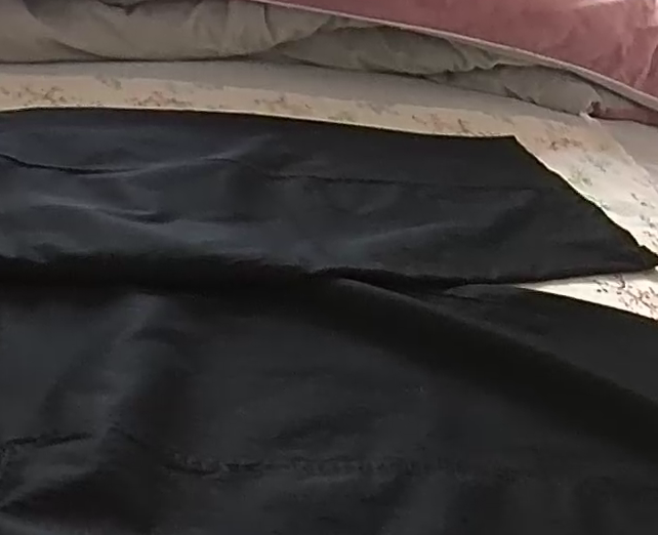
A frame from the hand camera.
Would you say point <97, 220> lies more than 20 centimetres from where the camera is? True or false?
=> true
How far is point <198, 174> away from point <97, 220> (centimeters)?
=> 10.2
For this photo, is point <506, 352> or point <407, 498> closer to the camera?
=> point <407, 498>
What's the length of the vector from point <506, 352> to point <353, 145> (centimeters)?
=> 28.0
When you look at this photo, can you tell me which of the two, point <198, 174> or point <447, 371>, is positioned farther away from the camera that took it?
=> point <198, 174>
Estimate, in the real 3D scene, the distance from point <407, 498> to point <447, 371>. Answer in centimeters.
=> 8.4
